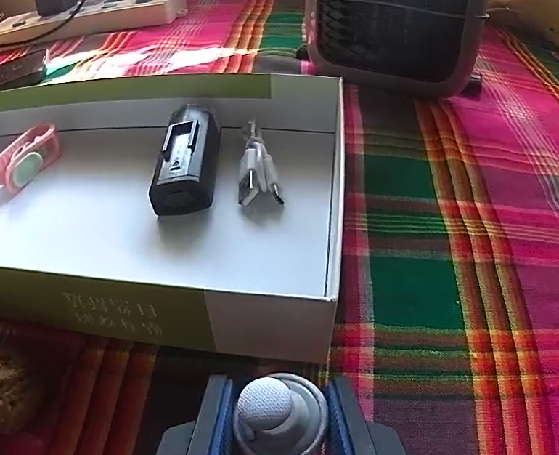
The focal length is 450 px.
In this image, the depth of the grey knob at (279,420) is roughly 9.2 cm.
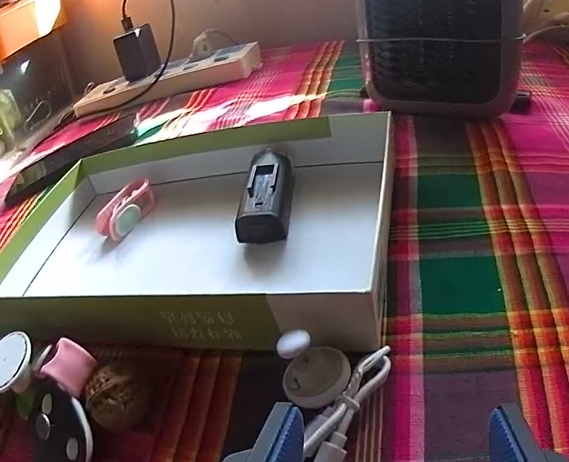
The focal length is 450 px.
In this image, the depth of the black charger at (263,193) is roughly 23.9 cm.
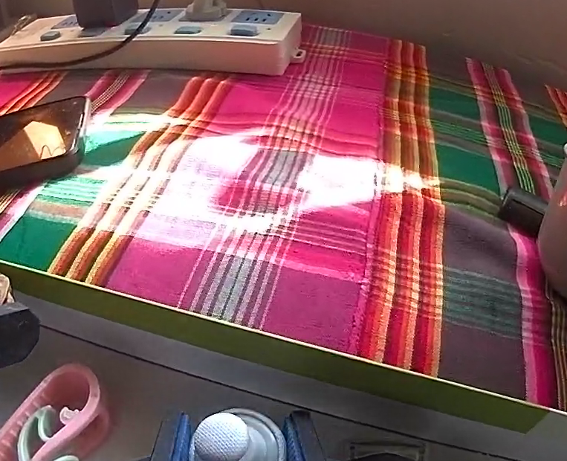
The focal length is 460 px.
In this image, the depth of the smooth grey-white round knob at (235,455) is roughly 9.0 cm.
